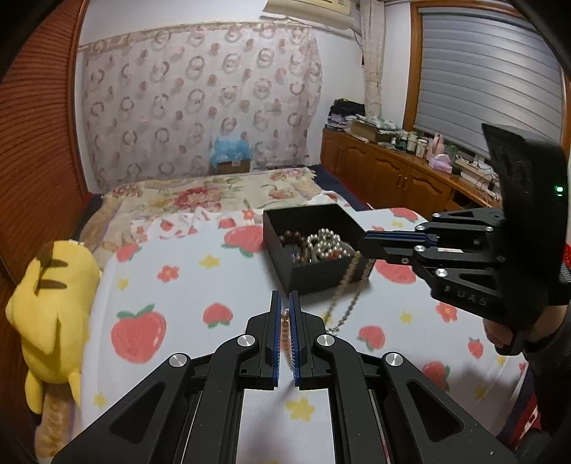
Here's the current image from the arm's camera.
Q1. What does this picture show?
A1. My gripper is over a table with a strawberry-print cover, where a black box holds jewellery-like items and beaded strands hang over its edge, in a room with curtains and wooden cabinets.

Q2. Need the closer of point (158, 102) and point (161, 165) to the camera. Reply in plain English.
A2. point (158, 102)

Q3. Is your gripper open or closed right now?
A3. My gripper is open, with its two fingers apart.

Q4. Can you tell how far point (255, 364) is from the camera? Reply in plain English.
A4. It's about 0.07 meters away.

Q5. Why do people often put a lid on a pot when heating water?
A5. A lid keeps the heat in, so the water boils faster.

Q6. Between point (180, 81) and point (279, 91), how much farther out is the latter? Reply in plain English.
A6. by 0.37 meters

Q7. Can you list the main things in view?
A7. Patterned tablecloth, black open box, beaded strands, yellow plush toy, curtains, wooden cabinets, window blinds.

Q8. Depth of the strawberry-print sheet at (186, 286) from the viewer? Reply in plain English.
A8. 0.27 meters, roughly.

